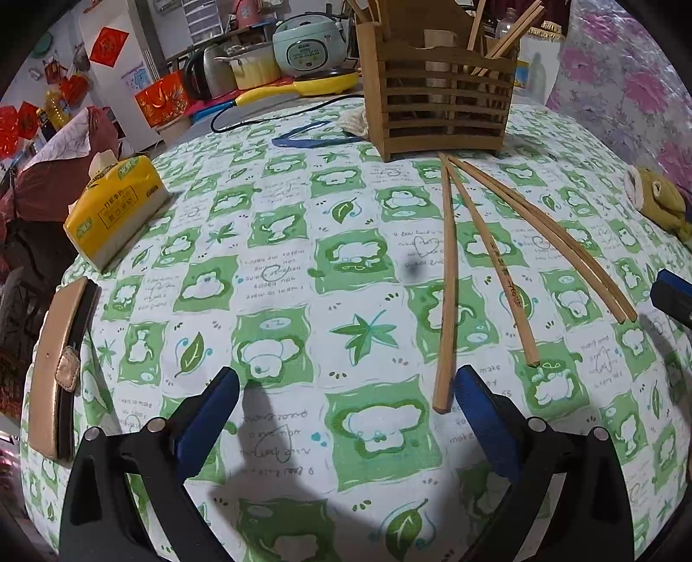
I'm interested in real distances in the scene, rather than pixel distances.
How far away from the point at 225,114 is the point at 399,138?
1.538 feet

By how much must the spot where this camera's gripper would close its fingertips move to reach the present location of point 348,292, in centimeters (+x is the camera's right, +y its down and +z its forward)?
(0.1, -3.6, 1.3)

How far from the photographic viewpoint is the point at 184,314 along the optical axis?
144 mm

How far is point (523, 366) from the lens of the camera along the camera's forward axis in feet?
0.355

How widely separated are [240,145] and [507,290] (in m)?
0.352

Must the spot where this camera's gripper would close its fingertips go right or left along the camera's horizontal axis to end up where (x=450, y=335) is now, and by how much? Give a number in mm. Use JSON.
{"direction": "right", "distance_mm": 51}

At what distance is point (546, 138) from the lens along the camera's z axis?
0.874 feet

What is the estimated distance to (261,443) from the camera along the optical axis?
100 millimetres

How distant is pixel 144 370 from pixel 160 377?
0.056ft

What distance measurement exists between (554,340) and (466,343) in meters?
0.057

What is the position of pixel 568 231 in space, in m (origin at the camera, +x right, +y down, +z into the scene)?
(0.181, -0.052, 0.158)

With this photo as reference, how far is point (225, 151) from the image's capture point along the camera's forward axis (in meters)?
0.291

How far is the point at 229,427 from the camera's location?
0.104m

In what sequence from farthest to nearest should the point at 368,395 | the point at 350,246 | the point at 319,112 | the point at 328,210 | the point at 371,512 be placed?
the point at 319,112, the point at 328,210, the point at 350,246, the point at 368,395, the point at 371,512

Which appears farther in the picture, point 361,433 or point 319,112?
point 319,112

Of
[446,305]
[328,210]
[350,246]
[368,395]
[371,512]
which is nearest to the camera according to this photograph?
[371,512]

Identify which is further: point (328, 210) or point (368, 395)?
point (328, 210)

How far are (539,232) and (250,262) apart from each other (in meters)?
0.210

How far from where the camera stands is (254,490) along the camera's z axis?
87mm

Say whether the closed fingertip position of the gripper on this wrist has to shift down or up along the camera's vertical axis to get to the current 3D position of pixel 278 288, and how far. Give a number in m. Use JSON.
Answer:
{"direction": "up", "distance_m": 0.039}

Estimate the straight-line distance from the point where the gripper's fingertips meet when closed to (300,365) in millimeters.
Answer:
24

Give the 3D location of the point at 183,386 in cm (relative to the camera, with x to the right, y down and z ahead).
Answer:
(-8.8, 4.9, 11.7)

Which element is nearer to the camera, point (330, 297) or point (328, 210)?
point (330, 297)

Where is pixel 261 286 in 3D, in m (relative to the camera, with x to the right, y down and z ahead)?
(-0.050, -0.005, 0.151)

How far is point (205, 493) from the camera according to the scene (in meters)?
0.084

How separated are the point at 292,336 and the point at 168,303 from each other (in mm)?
98

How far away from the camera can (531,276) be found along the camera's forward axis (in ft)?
0.456
